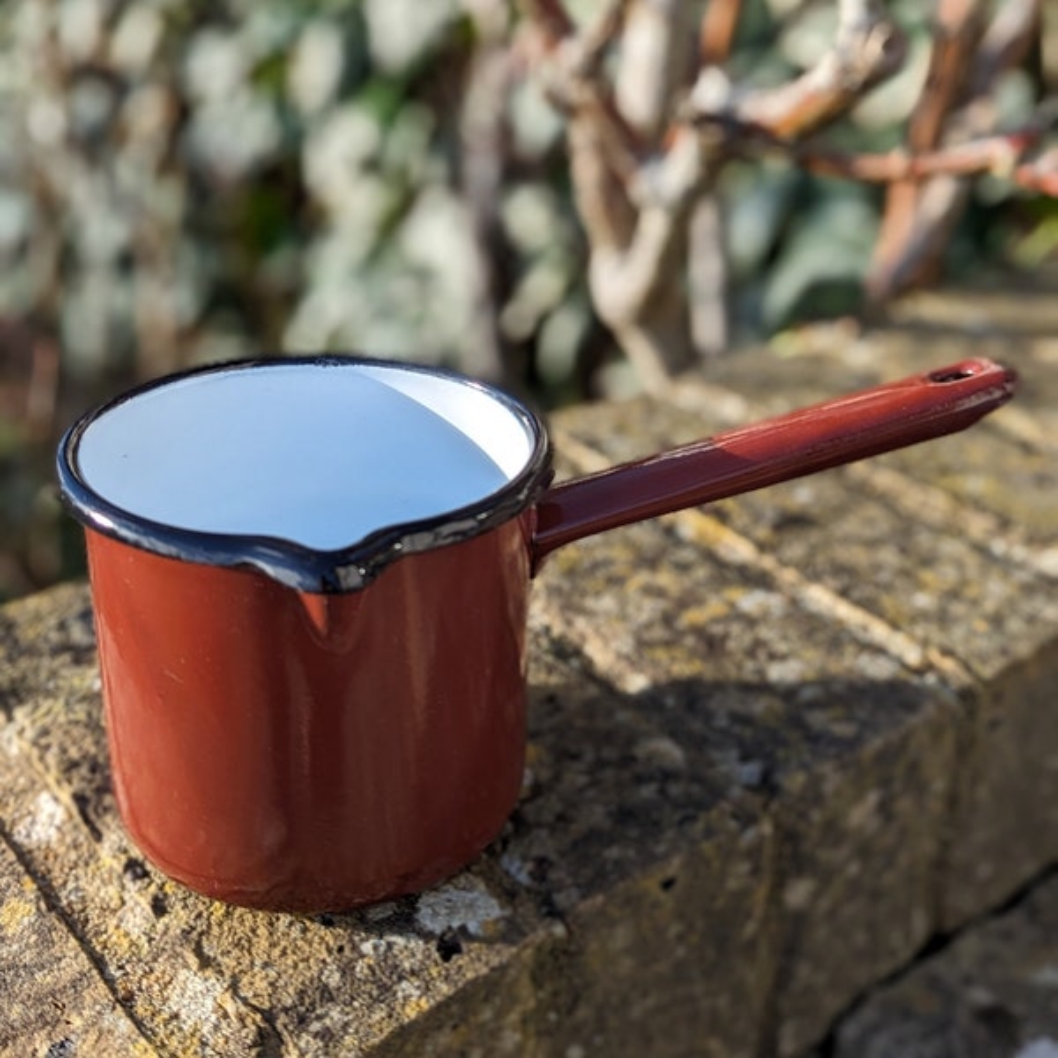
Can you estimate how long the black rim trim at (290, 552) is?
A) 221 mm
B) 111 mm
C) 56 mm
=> B
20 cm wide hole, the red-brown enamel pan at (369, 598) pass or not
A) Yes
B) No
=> A
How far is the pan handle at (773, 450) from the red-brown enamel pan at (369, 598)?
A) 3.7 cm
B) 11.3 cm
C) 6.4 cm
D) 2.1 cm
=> B
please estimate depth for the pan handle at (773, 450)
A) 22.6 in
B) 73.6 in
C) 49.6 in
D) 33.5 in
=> A
